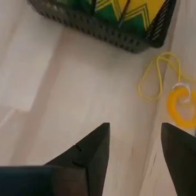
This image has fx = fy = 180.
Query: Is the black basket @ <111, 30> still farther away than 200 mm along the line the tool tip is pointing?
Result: No
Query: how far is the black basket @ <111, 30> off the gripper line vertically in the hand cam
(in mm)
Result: 58 up
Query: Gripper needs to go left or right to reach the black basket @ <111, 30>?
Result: left
